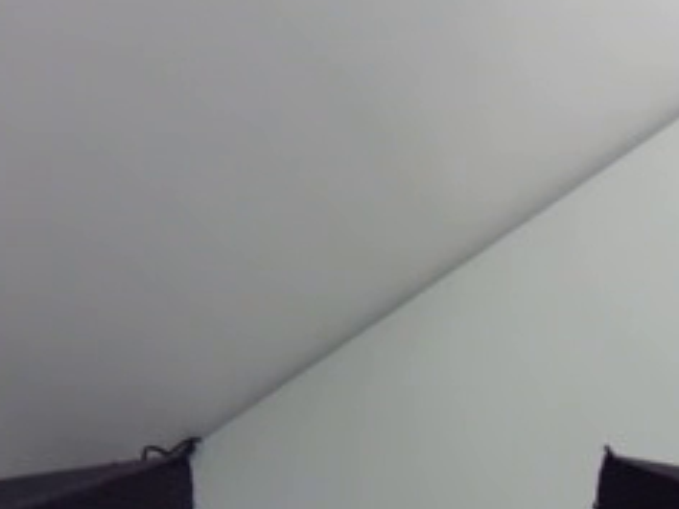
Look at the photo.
For my depth test, please say which of point (605, 309) and point (73, 79) is the farther object.
The farther one is point (73, 79).
Looking at this photo, what's the depth of point (162, 179)?
Somewhere near 77.7 cm.
Point (381, 438) — depth?
Roughly 53.4 cm from the viewpoint.
Between point (122, 401) and point (666, 107), what's closest to the camera?
Point (666, 107).
What's the depth to point (674, 274)?
Looks like 44.5 cm.
Roughly how far is point (381, 438) from point (674, 274) in the actual scene?
27.4 cm or so.
Please compute the straight-line distance between point (666, 107) and point (605, 309).
~41.1 cm
